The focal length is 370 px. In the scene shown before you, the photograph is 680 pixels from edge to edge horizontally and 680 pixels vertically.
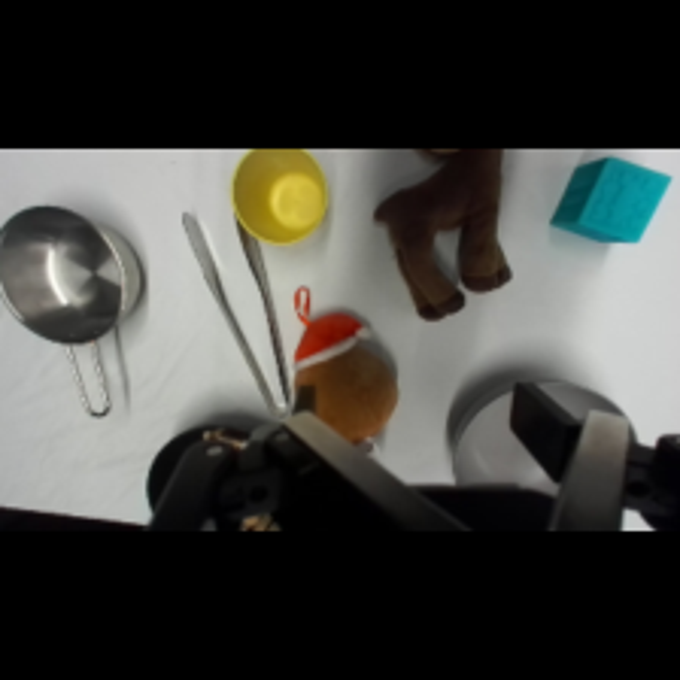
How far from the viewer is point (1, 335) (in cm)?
42.8

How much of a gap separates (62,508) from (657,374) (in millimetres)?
732

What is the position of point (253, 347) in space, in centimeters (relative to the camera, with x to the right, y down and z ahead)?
(-9.8, 0.3, 41.1)

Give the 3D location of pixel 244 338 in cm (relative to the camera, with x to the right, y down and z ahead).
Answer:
(-10.8, -0.7, 40.8)

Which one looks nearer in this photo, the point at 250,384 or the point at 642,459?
the point at 642,459

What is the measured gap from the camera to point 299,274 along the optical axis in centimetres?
38.7

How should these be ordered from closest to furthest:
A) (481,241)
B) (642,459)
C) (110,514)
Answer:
(642,459) < (481,241) < (110,514)

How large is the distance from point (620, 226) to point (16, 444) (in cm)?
70.1

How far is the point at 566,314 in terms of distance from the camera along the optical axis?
377 millimetres

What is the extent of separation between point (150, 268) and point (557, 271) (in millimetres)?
423

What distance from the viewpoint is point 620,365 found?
386mm

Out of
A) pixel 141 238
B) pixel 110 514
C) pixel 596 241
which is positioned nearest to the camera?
pixel 596 241

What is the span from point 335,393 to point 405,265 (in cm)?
13.6

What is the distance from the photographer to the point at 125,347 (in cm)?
42.2

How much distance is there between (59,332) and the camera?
0.39m

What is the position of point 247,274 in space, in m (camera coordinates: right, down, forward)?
(-0.100, -0.075, 0.390)

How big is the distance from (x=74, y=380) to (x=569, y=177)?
1.891 ft

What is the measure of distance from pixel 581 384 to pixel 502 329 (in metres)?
0.11

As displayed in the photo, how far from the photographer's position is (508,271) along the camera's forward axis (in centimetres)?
36.0

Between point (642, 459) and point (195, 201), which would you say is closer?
point (642, 459)

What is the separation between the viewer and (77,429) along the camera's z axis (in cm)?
45.4

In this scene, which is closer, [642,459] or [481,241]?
[642,459]

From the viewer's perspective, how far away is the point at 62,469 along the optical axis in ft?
1.54
